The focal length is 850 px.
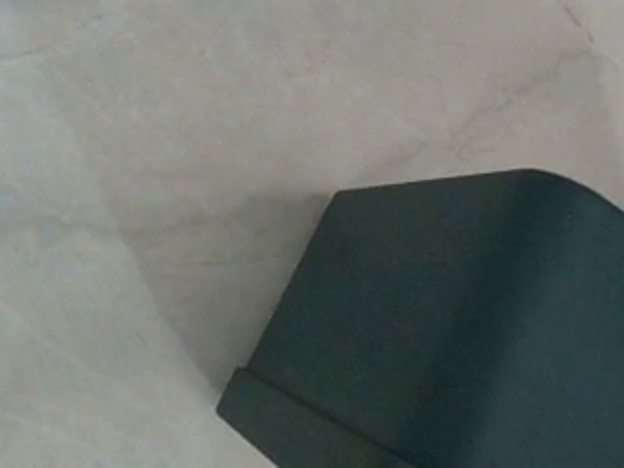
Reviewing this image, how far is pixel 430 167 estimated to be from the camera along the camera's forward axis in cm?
28.1

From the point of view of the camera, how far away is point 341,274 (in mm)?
224

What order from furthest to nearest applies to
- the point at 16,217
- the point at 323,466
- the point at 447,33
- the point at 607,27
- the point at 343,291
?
the point at 607,27 > the point at 447,33 > the point at 16,217 > the point at 343,291 > the point at 323,466

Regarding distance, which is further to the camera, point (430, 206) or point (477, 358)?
point (430, 206)

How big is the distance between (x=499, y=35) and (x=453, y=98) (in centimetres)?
2.9

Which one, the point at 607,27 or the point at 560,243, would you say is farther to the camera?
the point at 607,27

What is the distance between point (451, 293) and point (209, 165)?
0.11 m

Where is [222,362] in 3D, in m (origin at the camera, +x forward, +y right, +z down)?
(0.262, -0.026, 0.039)

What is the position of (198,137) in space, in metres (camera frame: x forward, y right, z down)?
(0.258, -0.033, -0.028)

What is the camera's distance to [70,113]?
0.25 metres

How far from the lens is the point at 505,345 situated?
15.3cm

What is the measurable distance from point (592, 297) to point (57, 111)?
0.521 ft

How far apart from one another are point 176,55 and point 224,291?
71 mm

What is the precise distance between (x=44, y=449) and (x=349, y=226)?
106 millimetres

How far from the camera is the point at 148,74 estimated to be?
0.831 ft

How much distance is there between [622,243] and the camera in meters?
0.16

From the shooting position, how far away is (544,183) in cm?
16.0

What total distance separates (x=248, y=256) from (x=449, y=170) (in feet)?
0.24

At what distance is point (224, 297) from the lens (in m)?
0.26

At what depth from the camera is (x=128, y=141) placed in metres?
0.25

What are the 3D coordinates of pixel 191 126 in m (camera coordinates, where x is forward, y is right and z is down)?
(0.258, -0.034, -0.031)

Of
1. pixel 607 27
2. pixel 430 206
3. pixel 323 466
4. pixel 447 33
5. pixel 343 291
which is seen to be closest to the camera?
pixel 323 466

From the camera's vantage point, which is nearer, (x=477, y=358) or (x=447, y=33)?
(x=477, y=358)
